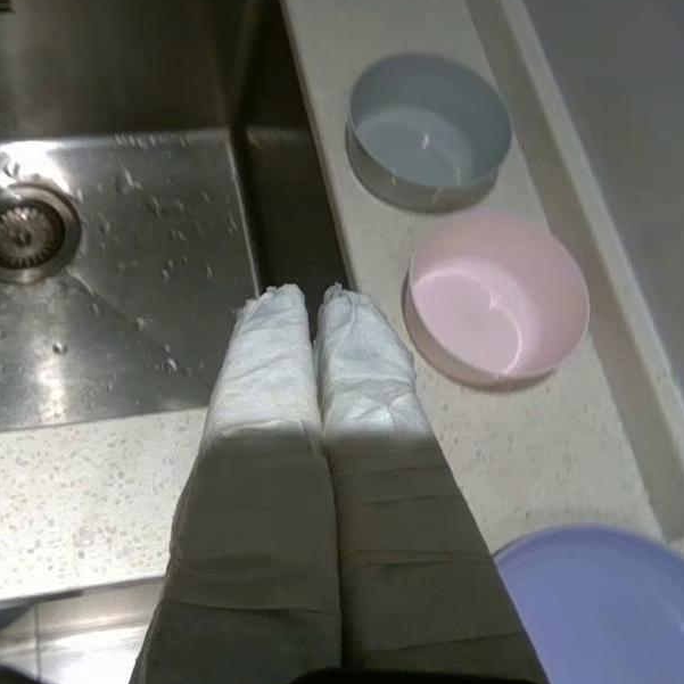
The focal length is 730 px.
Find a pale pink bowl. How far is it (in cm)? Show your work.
Pixel: (495, 296)
Opposite edges: (406, 297), (588, 297)
Span in pixels = 588 - 406 = 182 px
Real span ≈ 11.9 cm
Depth = focal length × real span / span in pixels = 730 × 11.9 / 182 = 47.7 cm
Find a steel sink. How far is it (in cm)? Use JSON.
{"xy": [7, 290], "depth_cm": 72.7}
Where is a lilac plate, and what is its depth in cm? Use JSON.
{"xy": [640, 642], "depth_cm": 42.5}
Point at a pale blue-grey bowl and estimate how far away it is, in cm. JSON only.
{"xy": [429, 131], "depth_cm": 56.6}
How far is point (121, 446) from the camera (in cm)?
44.7
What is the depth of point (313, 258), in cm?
59.1
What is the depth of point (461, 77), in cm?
56.3
